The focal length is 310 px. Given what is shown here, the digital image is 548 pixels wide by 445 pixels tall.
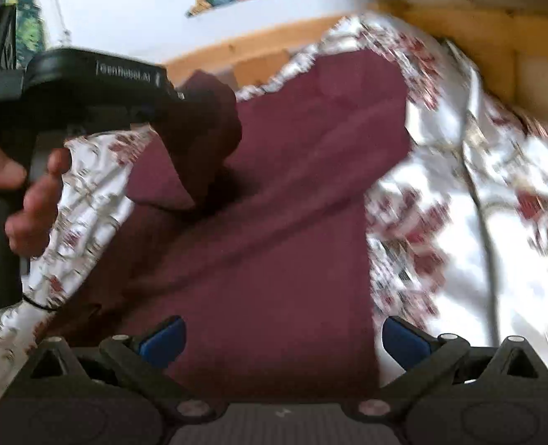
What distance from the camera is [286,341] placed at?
7.89 inches

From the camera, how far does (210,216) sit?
35.3 cm

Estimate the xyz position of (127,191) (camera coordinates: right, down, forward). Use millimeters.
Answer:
(-236, -53, 455)

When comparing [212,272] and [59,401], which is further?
[212,272]

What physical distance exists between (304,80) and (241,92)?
16.6cm

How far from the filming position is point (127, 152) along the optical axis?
53.8 centimetres

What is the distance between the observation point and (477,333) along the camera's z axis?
0.144 m

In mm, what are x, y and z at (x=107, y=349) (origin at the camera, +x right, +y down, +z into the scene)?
(-50, 36, 76)

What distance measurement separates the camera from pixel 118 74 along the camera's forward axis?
13.2 centimetres

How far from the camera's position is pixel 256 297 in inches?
9.57

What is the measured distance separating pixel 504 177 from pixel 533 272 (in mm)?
108

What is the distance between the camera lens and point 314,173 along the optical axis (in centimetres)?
33.2

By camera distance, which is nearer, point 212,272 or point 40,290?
point 212,272

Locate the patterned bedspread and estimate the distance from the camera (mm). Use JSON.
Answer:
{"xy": [488, 214], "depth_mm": 165}

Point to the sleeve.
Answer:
(197, 143)

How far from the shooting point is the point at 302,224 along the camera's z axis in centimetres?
29.0

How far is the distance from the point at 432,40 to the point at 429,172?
0.988 feet

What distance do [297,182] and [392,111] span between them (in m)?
0.136

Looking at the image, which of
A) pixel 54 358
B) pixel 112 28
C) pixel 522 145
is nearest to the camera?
pixel 54 358
